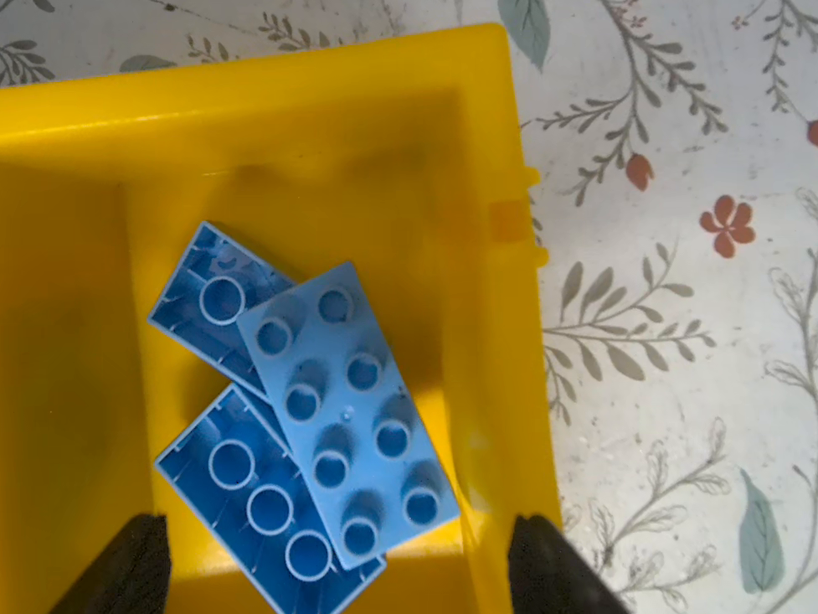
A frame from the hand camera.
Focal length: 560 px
Should the arm shift up or down, in the image from its camera, to be aimed at the smooth yellow bin at pixel column 59, row 270? Shift up.
In the approach direction, what's the distance between the fingertips and the smooth yellow bin at pixel column 59, row 270? [cm] Something like 6.1 cm.
Left or right of the gripper: the smooth yellow bin at pixel column 59, row 270? Hmm, left.
